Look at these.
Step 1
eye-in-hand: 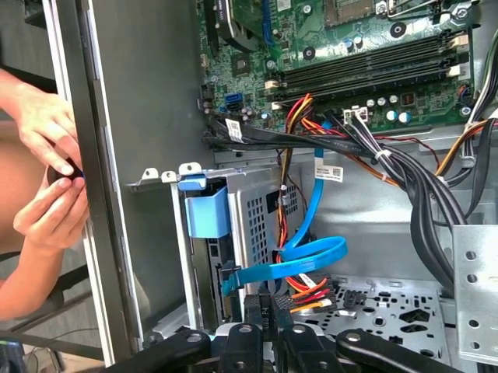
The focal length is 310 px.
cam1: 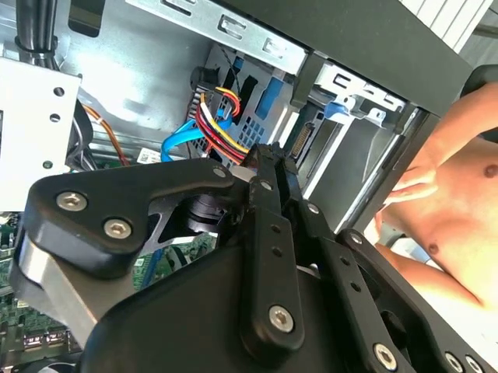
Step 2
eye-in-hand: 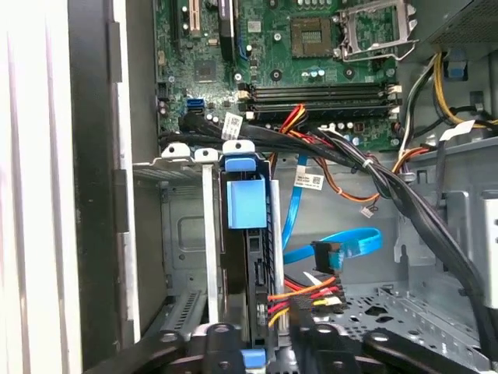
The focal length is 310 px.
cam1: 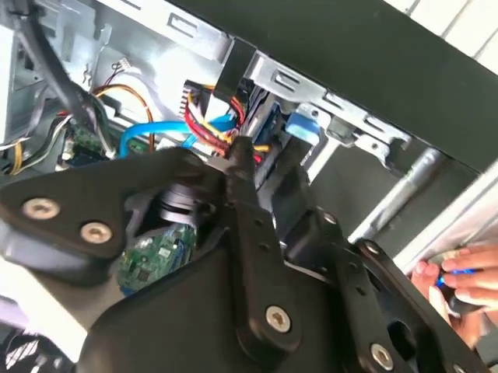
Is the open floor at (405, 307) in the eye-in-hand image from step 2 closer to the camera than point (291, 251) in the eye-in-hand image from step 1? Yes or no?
No.

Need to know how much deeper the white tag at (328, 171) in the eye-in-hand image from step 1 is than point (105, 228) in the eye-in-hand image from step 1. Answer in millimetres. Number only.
40

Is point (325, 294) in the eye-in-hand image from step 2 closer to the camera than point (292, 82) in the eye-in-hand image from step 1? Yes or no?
Yes.

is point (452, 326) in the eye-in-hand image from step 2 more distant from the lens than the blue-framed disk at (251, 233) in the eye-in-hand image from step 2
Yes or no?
Yes.

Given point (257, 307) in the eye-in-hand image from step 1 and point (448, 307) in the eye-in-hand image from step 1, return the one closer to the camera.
point (257, 307) in the eye-in-hand image from step 1

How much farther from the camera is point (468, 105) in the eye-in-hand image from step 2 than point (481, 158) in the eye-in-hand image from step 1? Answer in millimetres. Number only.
147

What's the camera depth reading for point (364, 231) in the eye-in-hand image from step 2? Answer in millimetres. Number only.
204

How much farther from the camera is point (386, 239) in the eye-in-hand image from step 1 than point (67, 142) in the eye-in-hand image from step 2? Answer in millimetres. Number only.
140

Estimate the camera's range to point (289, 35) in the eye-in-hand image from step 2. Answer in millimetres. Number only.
314

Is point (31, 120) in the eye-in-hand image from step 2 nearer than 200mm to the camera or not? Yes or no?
No.

